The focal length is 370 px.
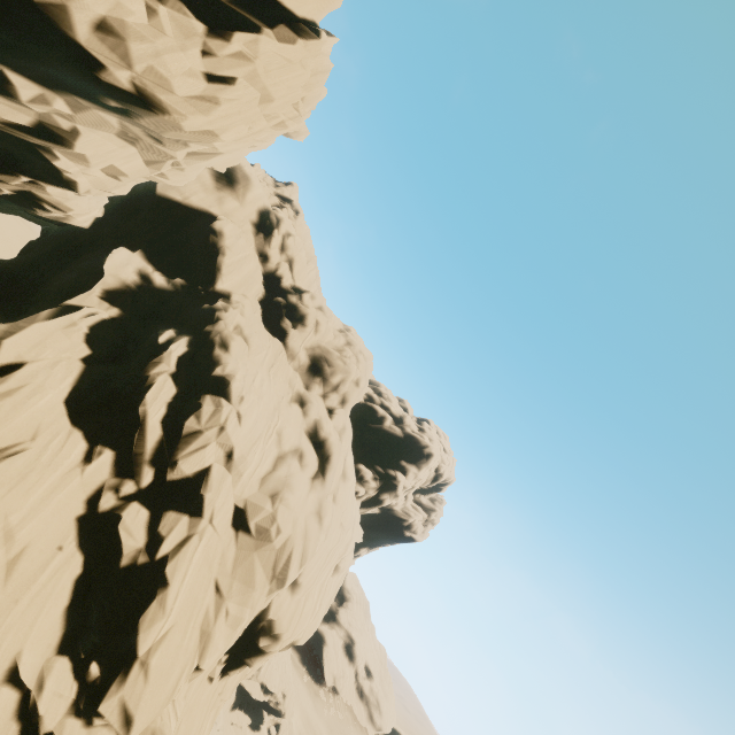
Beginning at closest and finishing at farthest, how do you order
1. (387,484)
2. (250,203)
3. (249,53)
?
(249,53) → (250,203) → (387,484)

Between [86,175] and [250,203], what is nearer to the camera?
[86,175]

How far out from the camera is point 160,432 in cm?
1731

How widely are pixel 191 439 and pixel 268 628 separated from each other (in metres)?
12.2

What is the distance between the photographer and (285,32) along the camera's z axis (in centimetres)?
1334

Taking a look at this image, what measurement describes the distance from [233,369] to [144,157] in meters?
11.2

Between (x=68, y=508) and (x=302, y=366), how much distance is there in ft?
59.9

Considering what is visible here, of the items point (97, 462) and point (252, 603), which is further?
point (252, 603)

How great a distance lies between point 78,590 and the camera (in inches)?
537

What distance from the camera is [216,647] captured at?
613 inches

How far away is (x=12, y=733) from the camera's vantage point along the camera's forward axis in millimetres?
10555

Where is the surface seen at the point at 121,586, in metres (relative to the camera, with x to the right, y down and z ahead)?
(-9.65, 8.57, 14.39)

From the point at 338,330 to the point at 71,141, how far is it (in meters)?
24.5

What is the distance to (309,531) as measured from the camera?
71.3ft

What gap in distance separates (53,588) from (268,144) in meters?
31.1

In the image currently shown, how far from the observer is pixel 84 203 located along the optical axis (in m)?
19.8

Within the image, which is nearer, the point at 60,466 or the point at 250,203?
the point at 60,466

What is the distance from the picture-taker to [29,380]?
14.4 meters

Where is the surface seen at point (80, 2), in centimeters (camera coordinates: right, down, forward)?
(-746, -949, 956)

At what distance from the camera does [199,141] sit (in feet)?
50.0

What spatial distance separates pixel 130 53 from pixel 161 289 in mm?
14598

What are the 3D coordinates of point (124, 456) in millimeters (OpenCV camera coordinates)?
(-10844, 3973, 16406)

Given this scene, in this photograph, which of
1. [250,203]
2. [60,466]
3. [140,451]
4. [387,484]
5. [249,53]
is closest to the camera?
[249,53]
